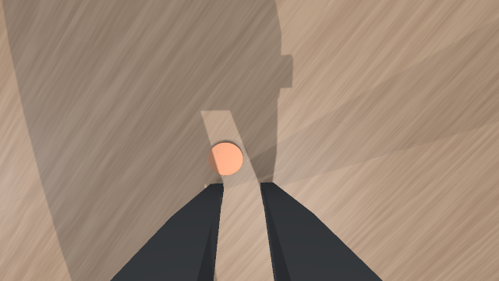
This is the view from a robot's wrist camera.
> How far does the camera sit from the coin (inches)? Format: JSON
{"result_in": 6.8}
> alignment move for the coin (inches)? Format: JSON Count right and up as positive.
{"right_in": -0.4, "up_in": 0.7}
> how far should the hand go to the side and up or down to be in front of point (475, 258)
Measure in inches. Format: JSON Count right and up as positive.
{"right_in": 6.5, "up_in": -2.3}
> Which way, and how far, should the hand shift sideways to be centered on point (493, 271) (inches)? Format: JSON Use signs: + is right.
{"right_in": 7.1}
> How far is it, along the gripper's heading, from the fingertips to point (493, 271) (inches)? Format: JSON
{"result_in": 0.3}
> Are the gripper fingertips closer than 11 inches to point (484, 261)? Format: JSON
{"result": true}
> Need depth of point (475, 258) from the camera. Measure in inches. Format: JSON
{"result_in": 8.0}
